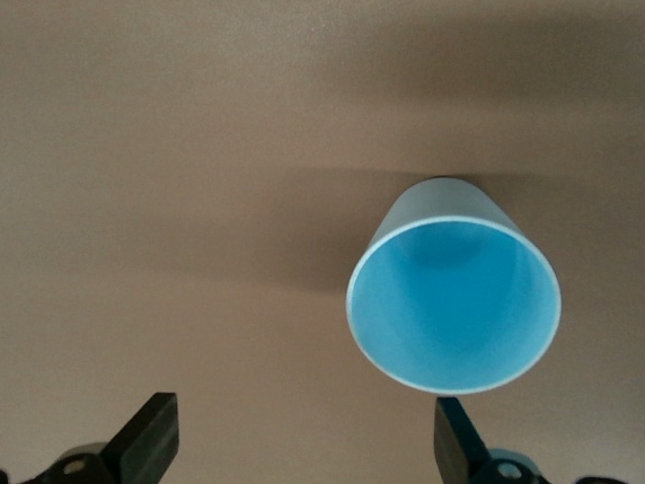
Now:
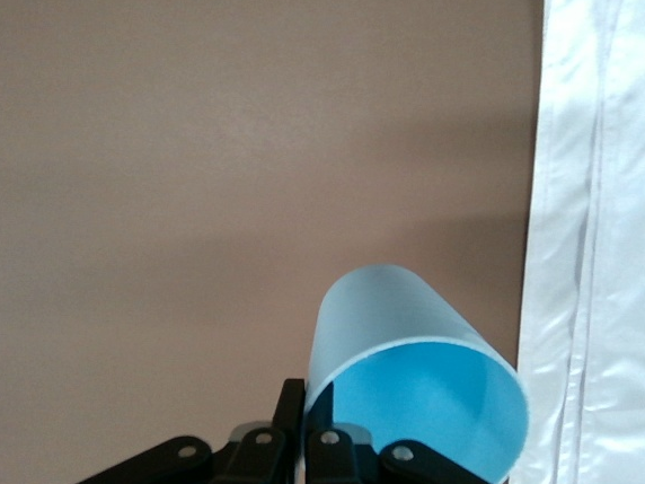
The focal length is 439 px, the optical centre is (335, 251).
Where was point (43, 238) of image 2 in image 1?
[16, 124]
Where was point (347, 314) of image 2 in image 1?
moved
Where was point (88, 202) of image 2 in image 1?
[86, 69]
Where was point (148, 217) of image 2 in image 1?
[185, 104]
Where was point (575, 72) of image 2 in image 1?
out of view
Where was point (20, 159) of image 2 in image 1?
out of view
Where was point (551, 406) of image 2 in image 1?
out of view
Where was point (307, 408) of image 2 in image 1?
on the gripper
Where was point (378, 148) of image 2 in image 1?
[631, 7]
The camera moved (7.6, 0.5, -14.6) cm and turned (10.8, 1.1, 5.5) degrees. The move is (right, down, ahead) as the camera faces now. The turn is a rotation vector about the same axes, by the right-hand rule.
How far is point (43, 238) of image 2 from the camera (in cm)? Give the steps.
In image 1: (16, 124)
Lens distortion: small
Without the rotation = (16, 124) rotated by (-10.8, -1.1, -5.5) degrees = (6, 239)
Disparity in x = 6 - 43 = -37 px
Pixels from centre = 6 - 335 = -329 px
Depth = (focal length * move right - pixels from centre * move ahead) / disparity = (439 * 7.6 - (-329) * (-14.6)) / (-37) = (3336.4 - 4803.4) / (-37) = -1467 / (-37) = 39.6 cm
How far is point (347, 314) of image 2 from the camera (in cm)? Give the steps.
In image 1: it moved, so can't triangulate
Estimated depth ≈ 16.4 cm
